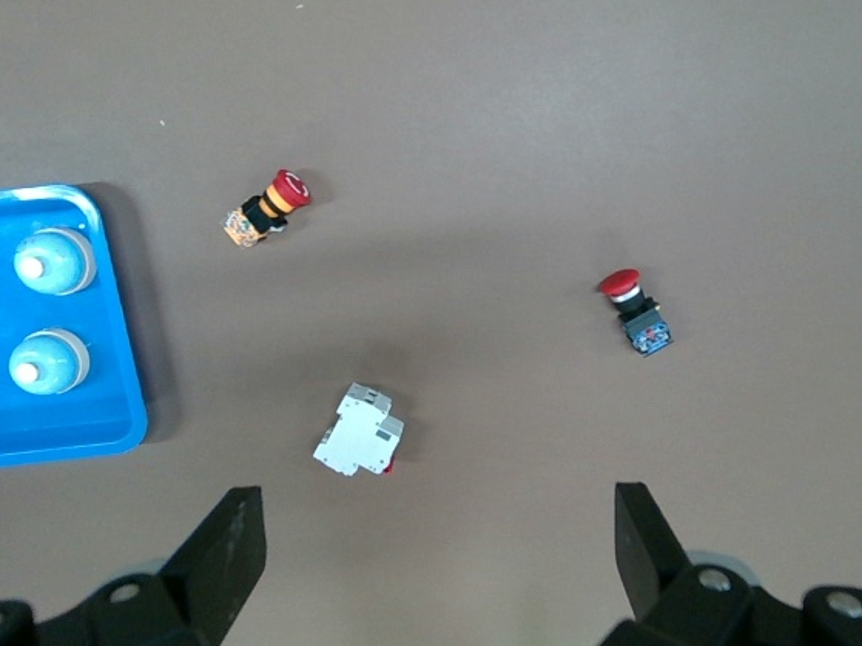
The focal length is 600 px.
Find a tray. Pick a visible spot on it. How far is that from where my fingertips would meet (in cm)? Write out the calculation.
Where the fingertips would meet: at (439, 495), depth ≈ 16.4 cm
Tray: at (96, 418), depth ≈ 60.4 cm
Ahead = object depth − fingertip depth = 60.4 − 16.4 = 44.0 cm
Right of the fingertips ≈ -38.0 cm
Down from the fingertips ≈ 8.4 cm
Total distance = √(ahead² + right² + down²) = √(44.0² + (-38.0)² + 8.4²) = 58.7 cm
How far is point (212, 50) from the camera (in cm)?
53.7
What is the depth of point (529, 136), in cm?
54.9
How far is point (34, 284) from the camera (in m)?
0.541
